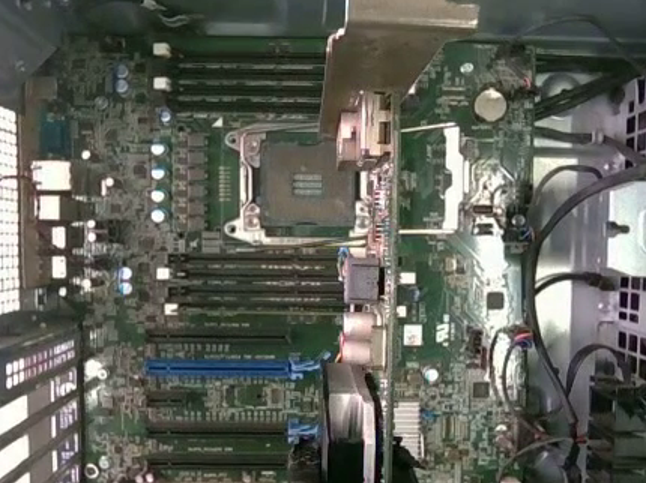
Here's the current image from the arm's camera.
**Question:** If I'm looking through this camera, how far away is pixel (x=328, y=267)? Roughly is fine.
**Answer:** 37 centimetres.

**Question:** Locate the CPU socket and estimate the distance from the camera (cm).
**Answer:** (x=296, y=188), 37 centimetres

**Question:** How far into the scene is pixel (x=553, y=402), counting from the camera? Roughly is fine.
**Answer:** 38 centimetres.

